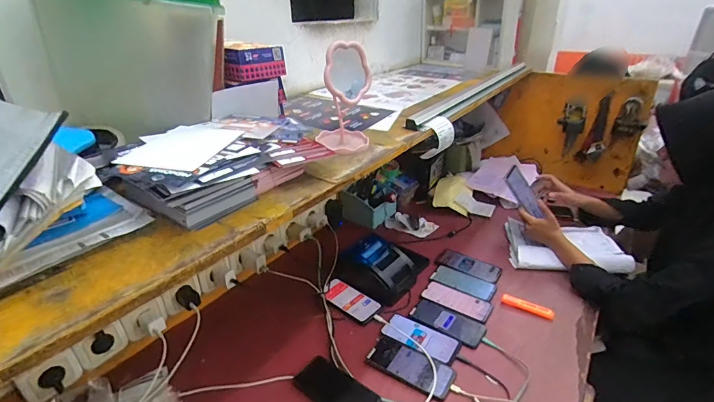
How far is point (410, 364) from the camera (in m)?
0.764
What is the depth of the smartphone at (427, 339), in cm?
83.6
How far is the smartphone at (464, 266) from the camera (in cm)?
106.4
